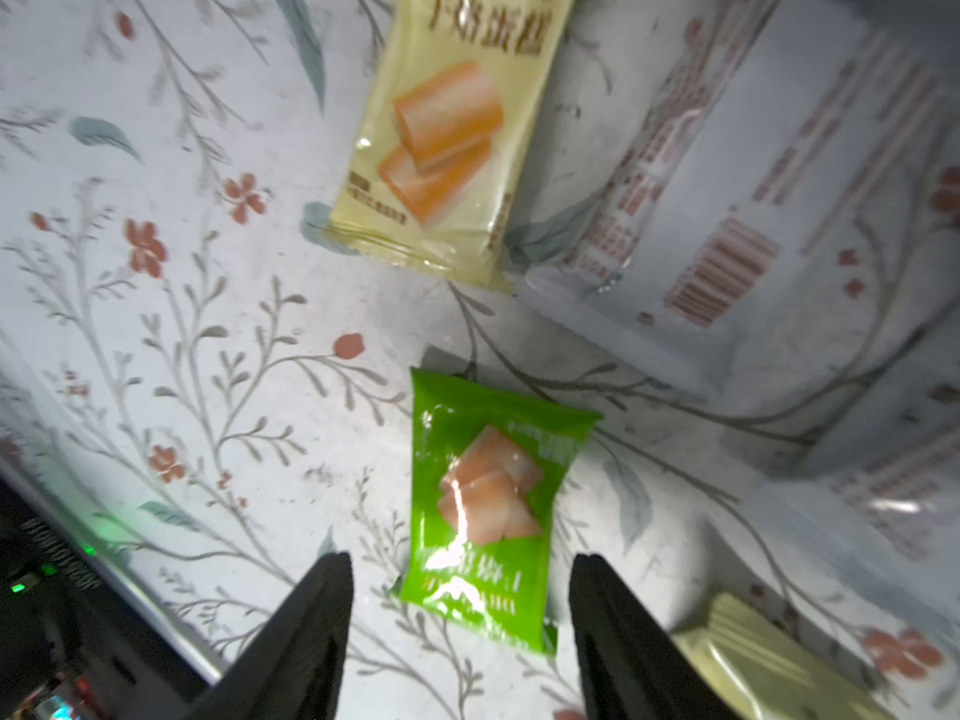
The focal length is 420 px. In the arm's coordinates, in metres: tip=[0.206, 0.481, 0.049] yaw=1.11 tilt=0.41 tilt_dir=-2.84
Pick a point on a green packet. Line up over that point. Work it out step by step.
Green packet: at (498, 443)
Spot straight below the gripper: (487, 526)
Offset right in the picture ≈ 0.003 m
Offset up in the picture ≈ 0.021 m
Picture right, in the arm's axes = (cos(yaw), sin(yaw)) = (cos(1.11), sin(1.11)) = (0.445, 0.896)
Picture up, in the arm's axes = (-sin(yaw), cos(yaw)) = (-0.896, 0.445)
Move = offset right × picture right + offset up × picture up = 0.003 × (0.445, 0.896) + 0.021 × (-0.896, 0.445) = (-0.017, 0.012) m
Goal = tip + move = (0.206, 0.481) + (-0.017, 0.012) = (0.189, 0.493) m
Length of the move = √((-0.017)² + 0.012²) = 0.021 m
Lined up before the move (within 0.02 m)? 0.021 ≥ 0.02, so no
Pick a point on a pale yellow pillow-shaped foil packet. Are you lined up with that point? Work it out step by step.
Pale yellow pillow-shaped foil packet: at (481, 18)
Spot straight below the gripper: (487, 526)
Offset right in the picture ≈ 0.000 m
Offset up in the picture ≈ 0.110 m
Picture right, in the arm's axes = (cos(yaw), sin(yaw)) = (cos(1.11), sin(1.11)) = (0.445, 0.896)
Picture up, in the arm's axes = (-sin(yaw), cos(yaw)) = (-0.896, 0.445)
Move = offset right × picture right + offset up × picture up = 0.000 × (0.445, 0.896) + 0.110 × (-0.896, 0.445) = (-0.099, 0.049) m
Goal = tip + move = (0.206, 0.481) + (-0.099, 0.049) = (0.107, 0.530) m
Length of the move = √((-0.099)² + 0.049²) = 0.110 m
Lined up (within 0.02 m)? 0.110 ≥ 0.02, so no
